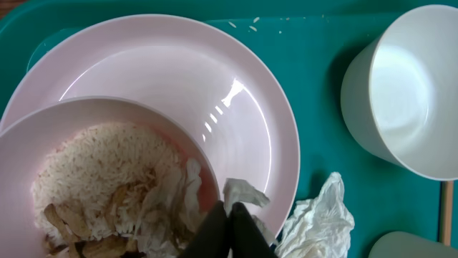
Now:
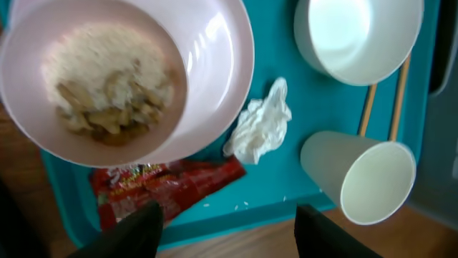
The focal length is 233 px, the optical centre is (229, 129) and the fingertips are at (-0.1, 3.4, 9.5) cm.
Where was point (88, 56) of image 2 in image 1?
[90, 166]
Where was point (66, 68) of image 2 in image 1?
[61, 184]
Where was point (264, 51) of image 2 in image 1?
[307, 135]
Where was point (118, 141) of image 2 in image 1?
out of view
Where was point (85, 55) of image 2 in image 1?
[86, 165]
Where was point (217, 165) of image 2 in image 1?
out of view
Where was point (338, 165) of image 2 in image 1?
out of view
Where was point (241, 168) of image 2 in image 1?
out of view
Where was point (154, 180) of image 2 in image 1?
out of view
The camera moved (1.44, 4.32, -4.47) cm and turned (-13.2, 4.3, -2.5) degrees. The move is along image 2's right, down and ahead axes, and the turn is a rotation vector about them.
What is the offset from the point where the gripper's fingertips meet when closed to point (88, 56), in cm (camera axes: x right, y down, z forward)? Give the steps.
Same point in image 1: (90, 166)
Lens distortion: small
Corrected for the turn = (90, 166) rotated by (13.2, -4.3, 2.5) degrees = (66, 106)
Shift in y = 106 - 56 = 50 px
Pixels from centre = 106 - 129 = -23 px
Depth = (focal length × move down - pixels from centre × move ahead) / shift = (233 × 4.32 - (-23) × (-4.47)) / 50 = (1006.56 - 102.81) / 50 = 903.75 / 50 = 18.1 cm
Right of the camera ≈ -11.1 cm
Down from the camera ≈ -5.8 cm
From the fingertips = (right, down, depth) - fingertips = (-11.1, -5.8, 18.1) - (-0.1, 3.4, 9.5) = (-11.0, -9.2, 8.6) cm
Between the fingers? no
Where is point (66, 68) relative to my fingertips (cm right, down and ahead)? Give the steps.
Same point in image 1: (61, 184)
Lens distortion: small
Corrected for the turn = (61, 184) rotated by (13.2, -4.3, 2.5) degrees = (36, 123)
Shift in y = 123 - 68 = 55 px
Pixels from centre = 123 - 129 = -6 px
Depth = (focal length × move down - pixels from centre × move ahead) / shift = (233 × 4.32 - (-6) × (-4.47)) / 55 = (1006.56 - 26.82) / 55 = 979.74 / 55 = 17.8 cm
Right of the camera ≈ -12.6 cm
Down from the camera ≈ -4.8 cm
From the fingertips = (right, down, depth) - fingertips = (-12.6, -4.8, 17.8) - (-0.1, 3.4, 9.5) = (-12.5, -8.2, 8.3) cm
Between the fingers? no
